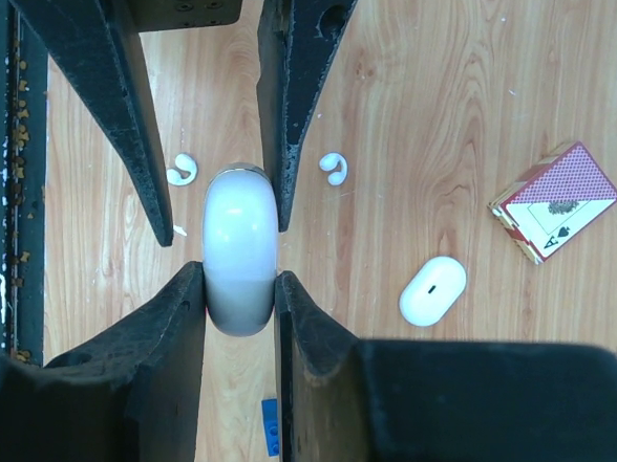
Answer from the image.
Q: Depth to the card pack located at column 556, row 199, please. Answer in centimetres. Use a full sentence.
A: The card pack located at column 556, row 199 lies at roughly 41.3 cm from the camera.
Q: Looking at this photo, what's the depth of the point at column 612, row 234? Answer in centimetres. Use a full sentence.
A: The camera sees the point at column 612, row 234 at a depth of 44.7 cm.
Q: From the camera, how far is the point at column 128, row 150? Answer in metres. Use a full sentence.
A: The distance between the lens and the point at column 128, row 150 is 0.125 m.
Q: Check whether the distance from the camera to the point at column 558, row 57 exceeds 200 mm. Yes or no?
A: Yes.
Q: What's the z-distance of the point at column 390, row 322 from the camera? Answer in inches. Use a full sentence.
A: From the lens, the point at column 390, row 322 is about 16.7 in away.
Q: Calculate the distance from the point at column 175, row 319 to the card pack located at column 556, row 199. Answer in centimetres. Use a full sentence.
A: The actual distance between the point at column 175, row 319 and the card pack located at column 556, row 199 is close to 40.2 cm.
